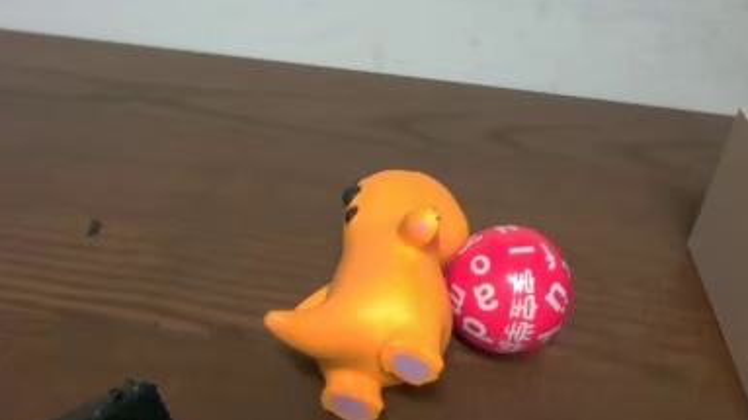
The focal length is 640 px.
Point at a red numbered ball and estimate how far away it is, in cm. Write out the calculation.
Location: (510, 278)
Edge pixels: (501, 228), (519, 352)
Size in the image = sqrt((519 - 501)**2 + (352 - 228)**2) = 125 px
Real size ~ 5.9 cm
Distance = focal length * real size / size in the image = 640 * 5.9 / 125 = 30.2 cm
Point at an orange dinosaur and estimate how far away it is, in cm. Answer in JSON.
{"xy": [370, 325], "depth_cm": 25.3}
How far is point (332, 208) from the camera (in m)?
0.418
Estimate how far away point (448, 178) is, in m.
0.465
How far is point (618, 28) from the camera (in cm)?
58.0
